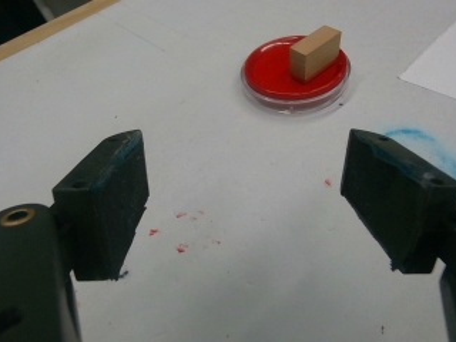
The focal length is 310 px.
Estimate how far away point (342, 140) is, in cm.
20.0
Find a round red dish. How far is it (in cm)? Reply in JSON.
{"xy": [270, 80], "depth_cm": 22.6}
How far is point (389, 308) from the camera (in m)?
0.138
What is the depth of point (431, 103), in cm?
20.7
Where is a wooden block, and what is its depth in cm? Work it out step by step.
Location: (314, 52)
Endpoints: (291, 70), (341, 32)
Span in the image = √((341 − 291)² + (70 − 32)²) = 63 px
Physical span ≈ 4.1 cm
Depth = focal length × physical span / span in the image = 310 × 4.1 / 63 = 20.2 cm
